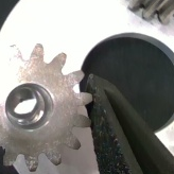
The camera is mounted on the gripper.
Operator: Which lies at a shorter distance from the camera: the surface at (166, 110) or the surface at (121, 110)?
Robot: the surface at (121, 110)
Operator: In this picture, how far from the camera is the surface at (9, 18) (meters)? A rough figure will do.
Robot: 0.17 m
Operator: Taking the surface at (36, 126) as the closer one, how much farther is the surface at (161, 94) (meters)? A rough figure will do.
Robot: 0.07 m
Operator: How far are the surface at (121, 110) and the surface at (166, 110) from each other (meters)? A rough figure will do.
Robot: 0.08 m
